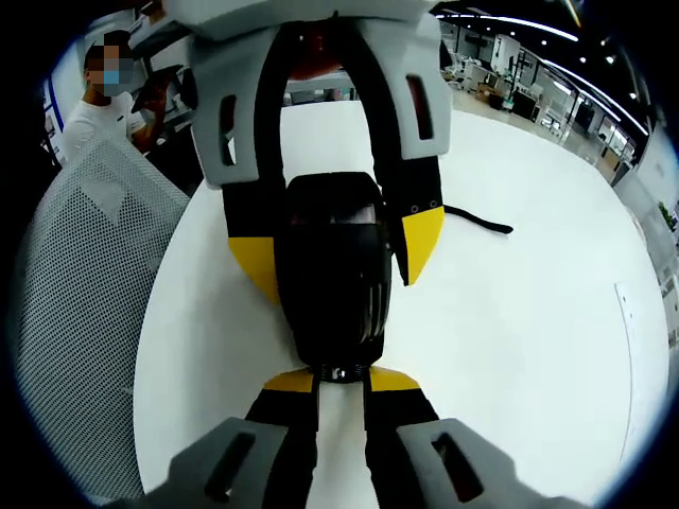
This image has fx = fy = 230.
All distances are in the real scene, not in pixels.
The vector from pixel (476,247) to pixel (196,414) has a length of 253 millimeters.
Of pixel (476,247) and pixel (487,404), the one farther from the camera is pixel (476,247).
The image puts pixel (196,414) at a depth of 103 millimeters.
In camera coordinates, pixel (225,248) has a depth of 176 millimeters.
